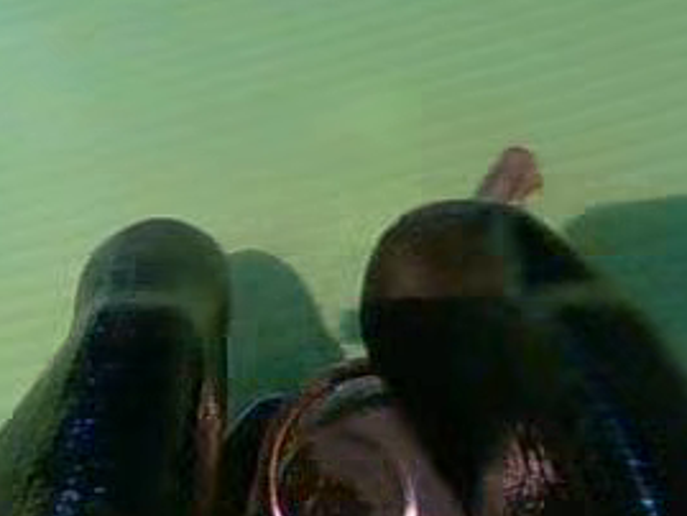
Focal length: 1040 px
### Of the two, point (310,21) and point (458,432), which is closest to the camera?
Point (458,432).

### Distance from camera: which is greater, point (60,249) or point (384,466)?
Point (60,249).

### what is distance of point (277,297) to the camera
[inches] A rough figure will do. Write numbers in words.
Four inches.

### What's nearer the camera in this picture, point (231,131) or point (340,448)?
Point (340,448).

